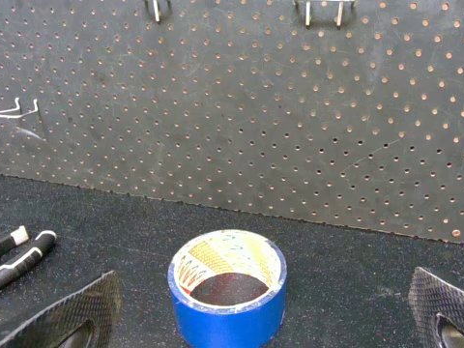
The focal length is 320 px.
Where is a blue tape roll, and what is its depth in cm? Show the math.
Location: (242, 325)
Edge pixels: (170, 289), (285, 287)
Size in pixels = √((285 − 170)² + (289 − 287)²) = 115 px
Real size ≈ 8.5 cm
Distance from the camera = focal length × real size / size in pixels = 320 × 8.5 / 115 = 23.7 cm
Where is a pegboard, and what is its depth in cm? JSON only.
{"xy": [384, 124], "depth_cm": 31.4}
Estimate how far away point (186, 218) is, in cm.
38.0
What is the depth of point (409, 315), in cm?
26.8
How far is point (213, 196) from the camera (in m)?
0.40
